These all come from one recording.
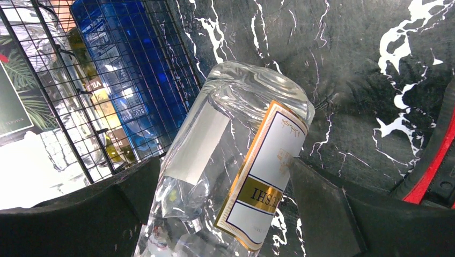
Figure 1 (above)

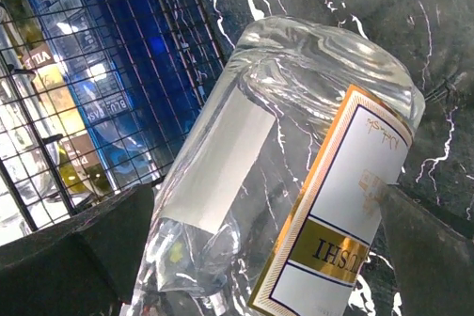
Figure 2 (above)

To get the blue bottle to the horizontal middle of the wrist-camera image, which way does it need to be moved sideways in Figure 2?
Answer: right
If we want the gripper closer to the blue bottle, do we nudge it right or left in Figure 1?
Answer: left
